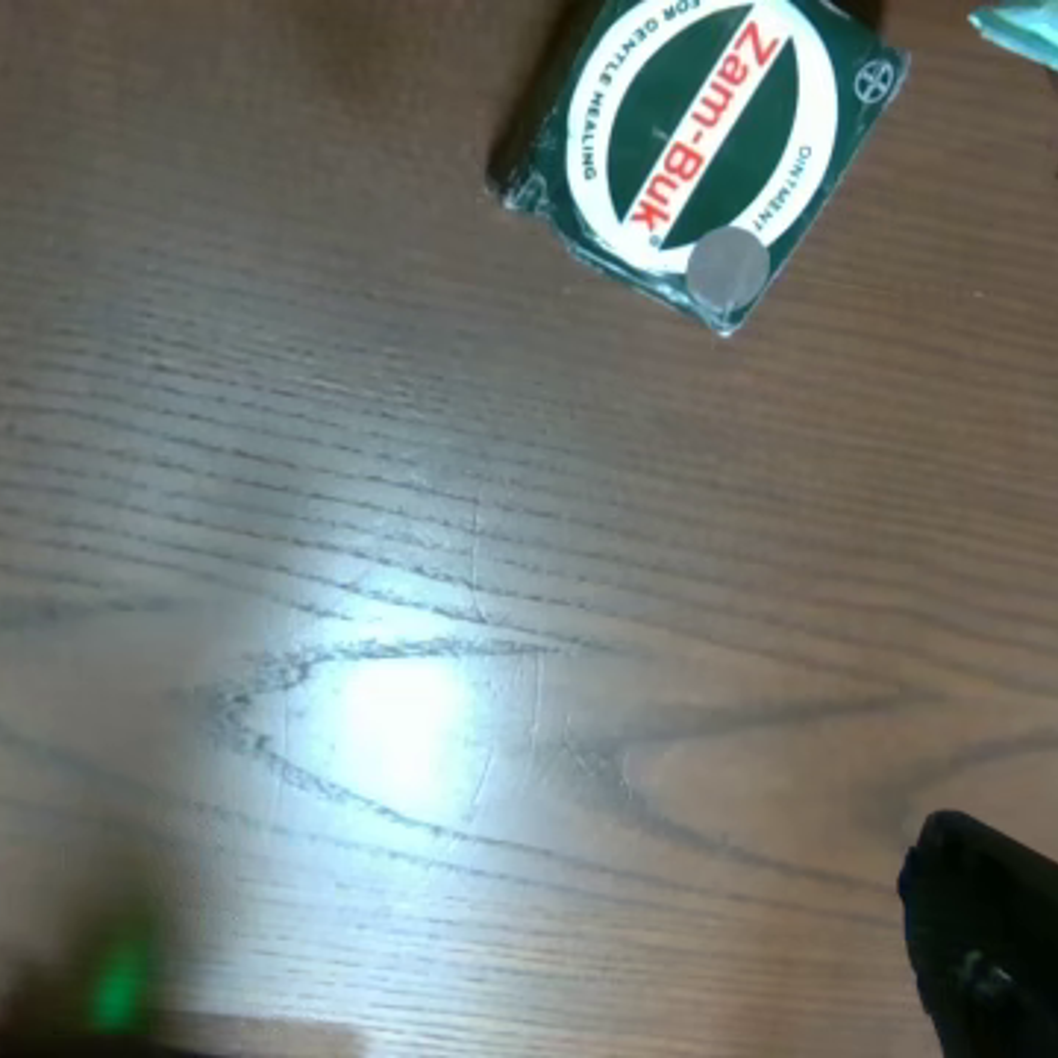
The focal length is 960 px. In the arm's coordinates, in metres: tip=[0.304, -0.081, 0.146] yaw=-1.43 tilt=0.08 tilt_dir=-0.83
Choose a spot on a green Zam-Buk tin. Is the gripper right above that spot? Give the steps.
Green Zam-Buk tin: at (712, 104)
Going straight down, the gripper lands at: (395, 411)
Gap right in the image ≈ 0.062 m
Gap up in the image ≈ 0.072 m
Image right, in the arm's axes = (cos(yaw), sin(yaw)) = (cos(-1.43), sin(-1.43)) = (0.140, -0.990)
Image up, in the arm's axes = (-sin(yaw), cos(yaw)) = (0.990, 0.140)
Move = gap right × image right + gap up × image up = 0.062 × (0.140, -0.990) + 0.072 × (0.990, 0.140) = (0.080, -0.051) m
Goal = tip + move = (0.304, -0.081) + (0.080, -0.051) = (0.384, -0.132) m
Distance to move = √(0.080² + (-0.051)²) = 0.095 m
Lined up (within 0.02 m)? 0.095 ≥ 0.02, so no
